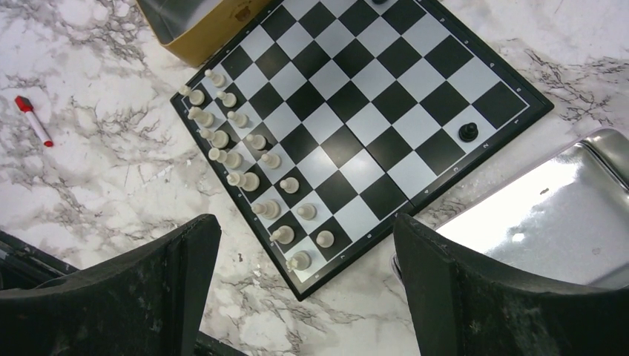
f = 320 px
- lateral correction for the pawn at pixel (230, 159): Left
- the silver tray at pixel (547, 225) lateral displacement: 0.198 m to the right
- the board at pixel (361, 78) left/right of gripper: Right
